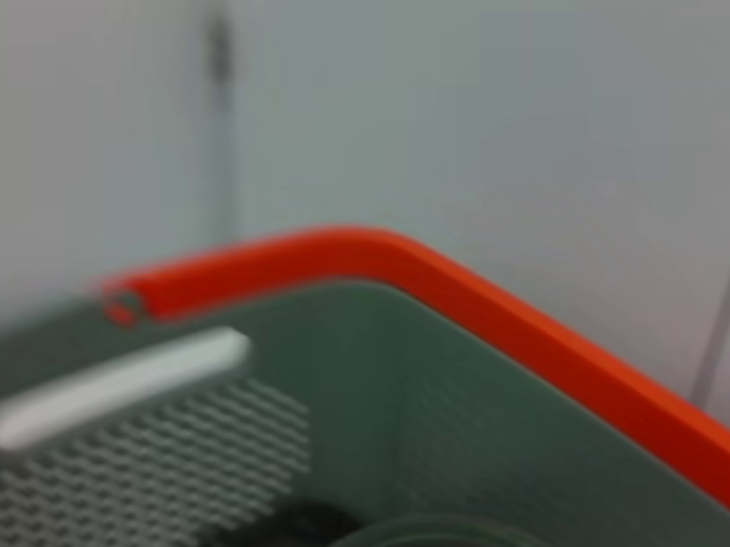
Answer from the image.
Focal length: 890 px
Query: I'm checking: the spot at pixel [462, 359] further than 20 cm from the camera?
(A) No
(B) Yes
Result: (B)
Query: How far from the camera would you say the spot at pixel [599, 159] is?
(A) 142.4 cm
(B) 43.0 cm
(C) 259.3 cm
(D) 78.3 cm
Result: (B)
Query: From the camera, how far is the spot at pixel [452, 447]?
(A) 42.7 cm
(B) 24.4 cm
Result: (A)
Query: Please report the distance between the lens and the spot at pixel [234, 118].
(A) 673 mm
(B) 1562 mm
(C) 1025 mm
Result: (A)
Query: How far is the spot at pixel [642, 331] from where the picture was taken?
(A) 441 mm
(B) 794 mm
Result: (A)
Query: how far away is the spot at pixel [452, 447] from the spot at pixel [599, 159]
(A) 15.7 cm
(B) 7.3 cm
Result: (A)
